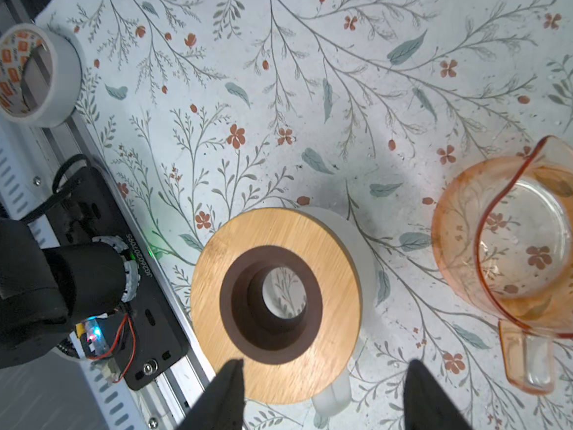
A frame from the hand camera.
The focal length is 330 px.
**Question:** Quick one: pixel (100,281) or pixel (316,348), which is farther out from the camera?
Options: pixel (316,348) | pixel (100,281)
**Answer:** pixel (100,281)

**Question:** 14 centimeters — is pixel (371,134) closer than that to the camera?
Options: Yes | No
**Answer:** No

**Question:** If I'm looking through this camera, how far away is pixel (363,204)?
Options: 26 centimeters | 52 centimeters
**Answer:** 26 centimeters

**Question:** What's the depth to pixel (194,243)?
Options: 95 centimeters | 55 centimeters | 32 centimeters
**Answer:** 32 centimeters

**Question:** In the actual world, pixel (363,204) is how far from pixel (485,154)?
Options: 38 centimeters | 19 centimeters | 74 centimeters | 10 centimeters
**Answer:** 10 centimeters

**Question:** Need the closer of pixel (59,82) and pixel (485,154) to the camera.
Options: pixel (59,82) | pixel (485,154)
**Answer:** pixel (485,154)

